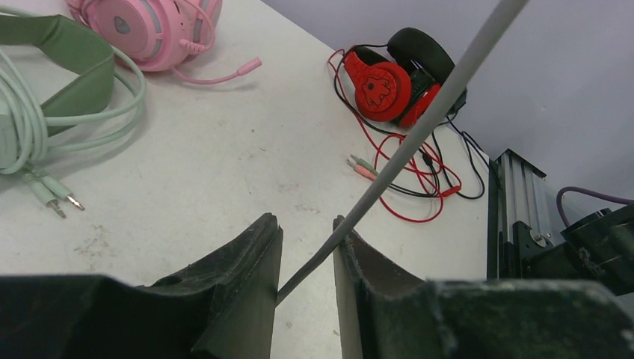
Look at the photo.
How far in front of the end effector tip, along its axis, is the red headset, in cm? Format: JSON
Answer:
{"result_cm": 32}
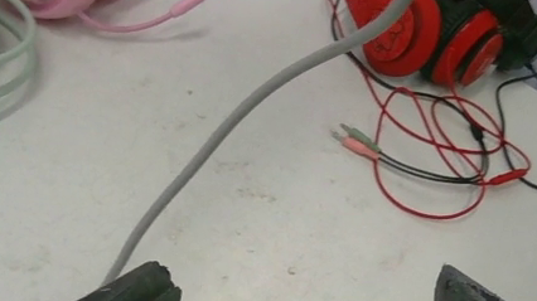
How far in front of the end effector tip, along its axis, is the red headset, in cm? Format: JSON
Answer:
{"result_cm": 38}
